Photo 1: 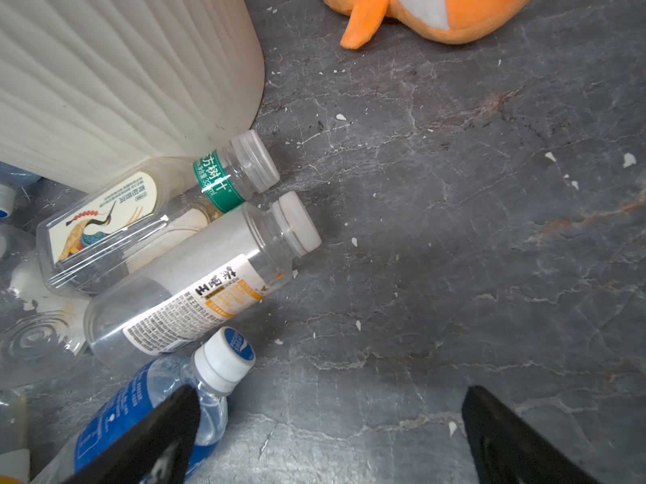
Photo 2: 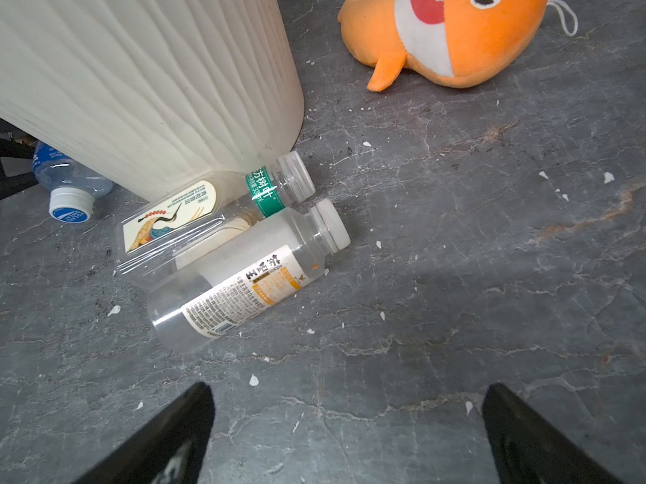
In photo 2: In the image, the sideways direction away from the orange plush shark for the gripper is left.
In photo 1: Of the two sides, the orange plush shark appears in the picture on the right.
